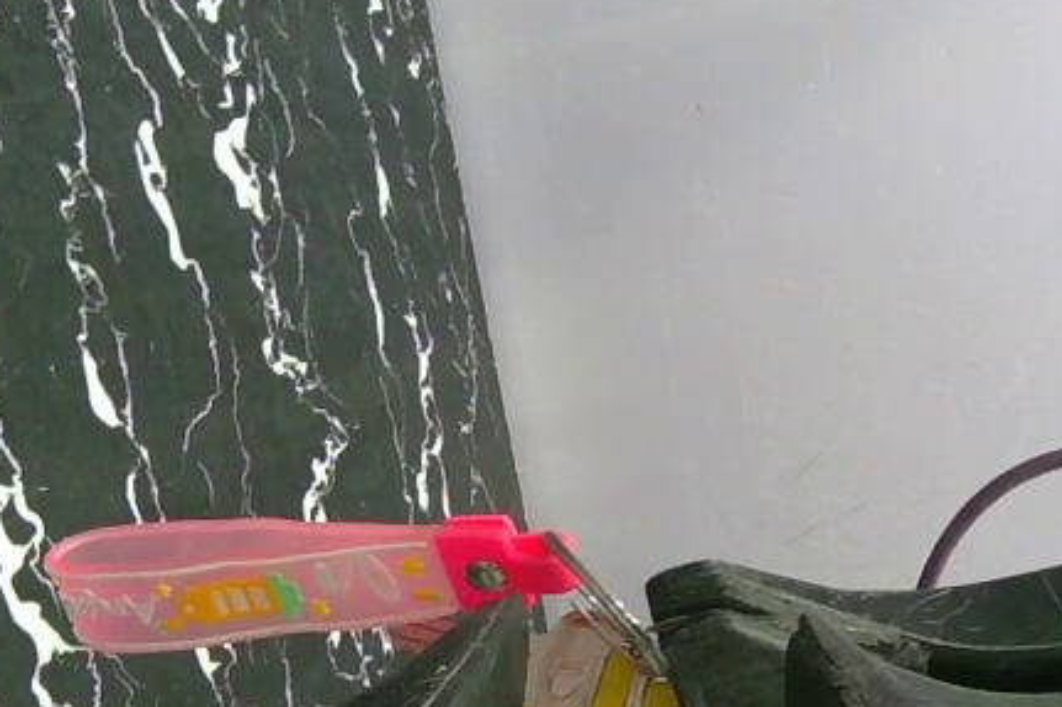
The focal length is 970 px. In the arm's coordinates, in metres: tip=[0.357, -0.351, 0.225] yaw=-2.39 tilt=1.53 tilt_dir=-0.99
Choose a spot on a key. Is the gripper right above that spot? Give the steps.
Key: pixel (607, 698)
Going straight down, the gripper lands: left of the picture
Offset right in the picture ~ 0.018 m
Offset up in the picture ~ -0.006 m
Picture right, in the arm's axes = (cos(yaw), sin(yaw)) = (cos(-2.39), sin(-2.39)) = (-0.731, -0.683)
Picture up, in the arm's axes = (-sin(yaw), cos(yaw)) = (0.683, -0.731)
Move = offset right * picture right + offset up * picture up = 0.018 * (-0.731, -0.683) + (-0.006) * (0.683, -0.731) = (-0.017, -0.008) m
Goal = tip + move = (0.357, -0.351) + (-0.017, -0.008) = (0.340, -0.359) m
Distance to move = sqrt((-0.017)**2 + (-0.008)**2) = 0.019 m
Lined up (within 0.02 m)? 0.019 < 0.02, so yes
